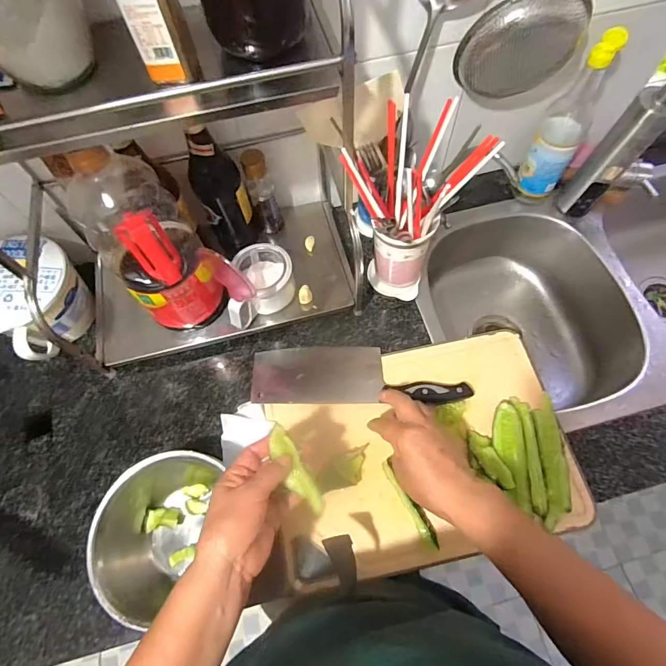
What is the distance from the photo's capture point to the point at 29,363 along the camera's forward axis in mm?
631

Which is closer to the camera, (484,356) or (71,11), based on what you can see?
(71,11)

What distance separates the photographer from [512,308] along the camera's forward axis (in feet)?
2.66

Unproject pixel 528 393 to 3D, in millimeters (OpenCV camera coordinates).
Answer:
(279, 87, 576)

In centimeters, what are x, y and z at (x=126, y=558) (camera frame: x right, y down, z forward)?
(-24.2, 26.3, 47.2)

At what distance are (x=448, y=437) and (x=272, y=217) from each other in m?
0.43

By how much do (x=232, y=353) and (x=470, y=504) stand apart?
1.305 feet

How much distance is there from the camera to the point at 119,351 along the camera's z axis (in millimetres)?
780

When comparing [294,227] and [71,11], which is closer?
[71,11]

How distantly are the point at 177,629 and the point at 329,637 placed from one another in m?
0.12

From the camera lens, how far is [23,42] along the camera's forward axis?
0.32m

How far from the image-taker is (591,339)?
2.403ft

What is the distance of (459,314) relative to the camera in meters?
0.81

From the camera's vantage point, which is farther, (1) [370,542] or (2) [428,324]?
(2) [428,324]

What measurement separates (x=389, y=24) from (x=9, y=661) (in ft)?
2.90

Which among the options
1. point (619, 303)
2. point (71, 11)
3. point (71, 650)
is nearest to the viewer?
point (71, 11)

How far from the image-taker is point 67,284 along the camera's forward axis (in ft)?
1.90

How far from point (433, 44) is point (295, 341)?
1.460 feet

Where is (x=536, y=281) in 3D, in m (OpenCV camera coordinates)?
(0.406, -0.102, 0.805)

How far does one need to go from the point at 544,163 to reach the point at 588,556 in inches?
45.93

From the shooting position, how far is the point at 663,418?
1.856 feet

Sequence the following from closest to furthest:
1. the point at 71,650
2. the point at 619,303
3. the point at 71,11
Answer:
the point at 71,11 → the point at 71,650 → the point at 619,303

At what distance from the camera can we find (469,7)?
19.53 inches
